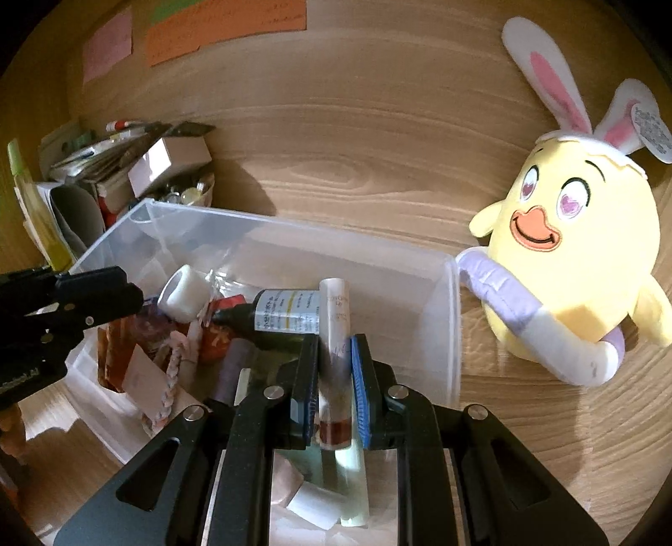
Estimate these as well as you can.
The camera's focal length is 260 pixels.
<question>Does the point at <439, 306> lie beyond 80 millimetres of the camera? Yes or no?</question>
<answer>Yes</answer>
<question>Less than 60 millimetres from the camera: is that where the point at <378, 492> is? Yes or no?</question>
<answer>No</answer>
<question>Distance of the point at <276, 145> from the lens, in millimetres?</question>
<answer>About 240 millimetres.</answer>
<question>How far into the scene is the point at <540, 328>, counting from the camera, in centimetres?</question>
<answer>Roughly 10.3 centimetres from the viewpoint.</answer>
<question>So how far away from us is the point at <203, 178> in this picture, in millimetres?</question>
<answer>241 millimetres.</answer>
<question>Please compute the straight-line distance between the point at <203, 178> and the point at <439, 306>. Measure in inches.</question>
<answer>10.1 inches or so.</answer>
